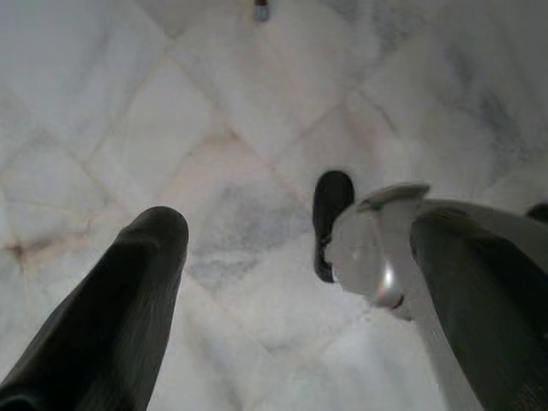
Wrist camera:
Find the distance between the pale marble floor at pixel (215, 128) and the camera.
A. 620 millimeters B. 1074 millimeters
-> A. 620 millimeters
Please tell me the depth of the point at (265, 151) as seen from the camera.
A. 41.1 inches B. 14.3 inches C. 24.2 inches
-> C. 24.2 inches
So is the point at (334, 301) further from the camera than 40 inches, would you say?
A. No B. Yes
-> A. No
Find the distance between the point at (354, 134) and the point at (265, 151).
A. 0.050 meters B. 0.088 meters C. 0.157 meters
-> C. 0.157 meters
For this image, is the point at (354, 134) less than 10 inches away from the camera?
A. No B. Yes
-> A. No
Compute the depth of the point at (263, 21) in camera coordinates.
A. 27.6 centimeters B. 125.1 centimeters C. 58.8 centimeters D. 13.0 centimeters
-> C. 58.8 centimeters
